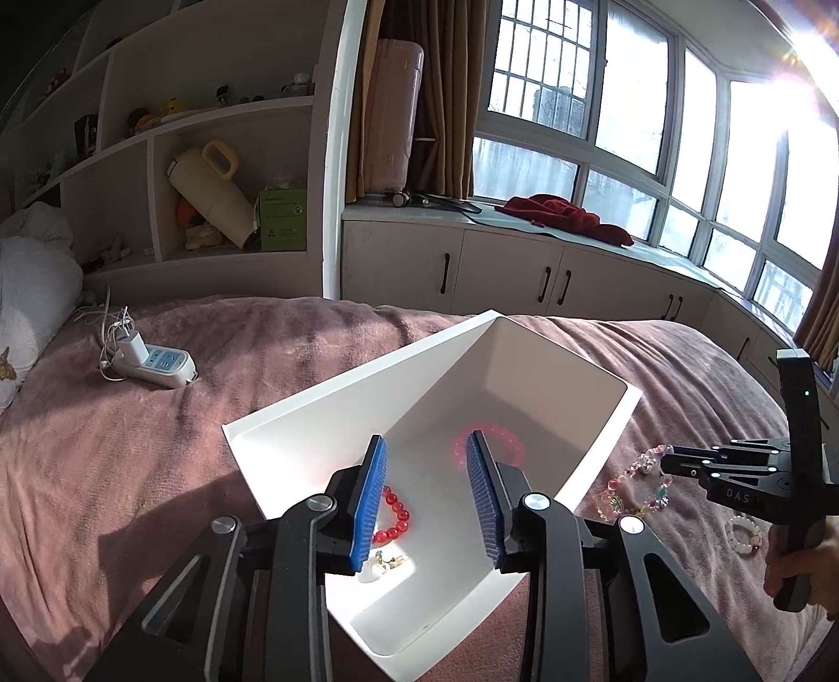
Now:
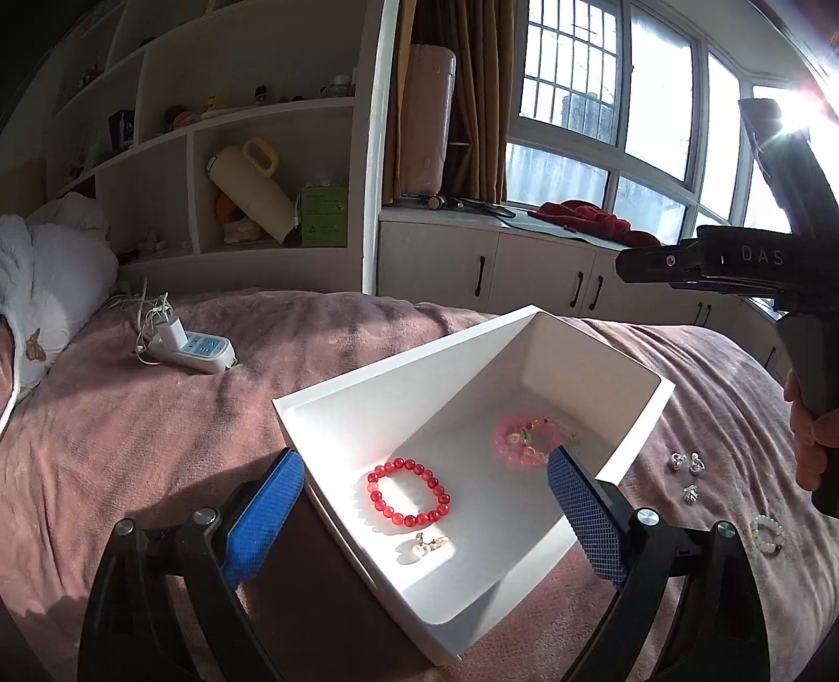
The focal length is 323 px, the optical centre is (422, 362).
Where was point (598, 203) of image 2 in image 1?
[567, 197]
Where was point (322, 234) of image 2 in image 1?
[281, 237]
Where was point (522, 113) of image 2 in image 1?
[491, 108]
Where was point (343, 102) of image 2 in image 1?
[303, 101]
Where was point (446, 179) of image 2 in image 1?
[411, 175]
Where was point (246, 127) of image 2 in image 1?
[206, 129]
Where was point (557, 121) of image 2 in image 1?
[527, 115]
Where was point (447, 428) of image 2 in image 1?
[405, 440]
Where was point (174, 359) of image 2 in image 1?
[136, 374]
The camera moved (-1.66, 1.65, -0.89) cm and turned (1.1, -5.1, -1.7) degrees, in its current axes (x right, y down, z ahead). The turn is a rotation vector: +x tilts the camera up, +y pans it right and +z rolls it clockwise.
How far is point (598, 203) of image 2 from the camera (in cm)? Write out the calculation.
In image 1: (567, 197)
Lens distortion: too large to triangulate
Estimated depth ≈ 140.6 cm
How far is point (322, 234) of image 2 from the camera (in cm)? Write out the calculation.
In image 1: (281, 237)
Lens distortion: too large to triangulate
Estimated depth ≈ 56.1 cm
